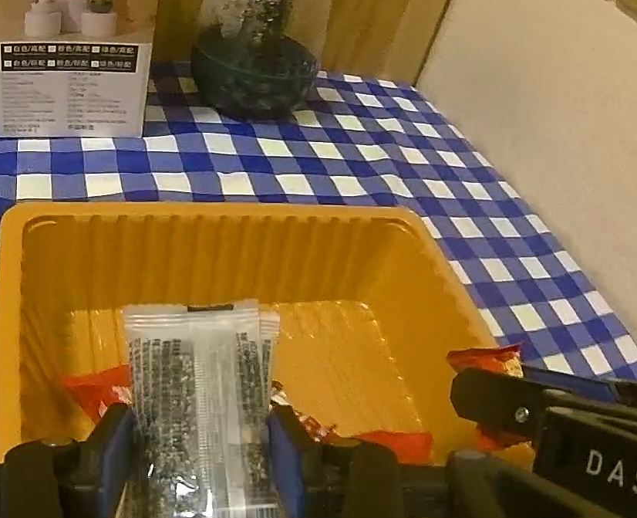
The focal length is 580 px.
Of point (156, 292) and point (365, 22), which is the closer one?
point (156, 292)

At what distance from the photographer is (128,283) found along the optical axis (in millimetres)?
332

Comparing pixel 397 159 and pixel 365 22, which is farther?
pixel 365 22

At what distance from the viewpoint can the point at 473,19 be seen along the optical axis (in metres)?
0.659

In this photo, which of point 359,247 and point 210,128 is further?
point 210,128

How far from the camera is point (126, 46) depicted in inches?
16.13

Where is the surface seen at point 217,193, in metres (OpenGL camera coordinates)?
(-0.080, 0.053, -0.453)

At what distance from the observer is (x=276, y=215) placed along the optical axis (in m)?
0.351

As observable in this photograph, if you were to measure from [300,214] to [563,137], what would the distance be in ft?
1.196

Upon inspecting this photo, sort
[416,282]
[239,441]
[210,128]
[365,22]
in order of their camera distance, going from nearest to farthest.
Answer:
[239,441] → [416,282] → [210,128] → [365,22]

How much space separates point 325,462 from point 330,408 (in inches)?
9.48

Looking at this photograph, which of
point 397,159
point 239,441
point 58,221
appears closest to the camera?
point 239,441

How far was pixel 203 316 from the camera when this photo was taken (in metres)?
0.166

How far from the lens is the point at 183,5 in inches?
21.47

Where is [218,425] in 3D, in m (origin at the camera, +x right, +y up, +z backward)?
(-0.025, -0.043, -0.144)

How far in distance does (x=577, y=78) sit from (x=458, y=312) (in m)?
0.353

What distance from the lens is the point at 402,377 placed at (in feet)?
1.222

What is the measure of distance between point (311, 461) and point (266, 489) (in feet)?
0.135

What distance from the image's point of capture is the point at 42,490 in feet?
0.243

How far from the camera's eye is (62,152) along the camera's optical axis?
429 millimetres

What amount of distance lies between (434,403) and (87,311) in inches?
8.75

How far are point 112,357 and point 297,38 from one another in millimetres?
333

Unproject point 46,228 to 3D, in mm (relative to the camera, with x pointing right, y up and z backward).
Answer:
(-149, 18, -292)
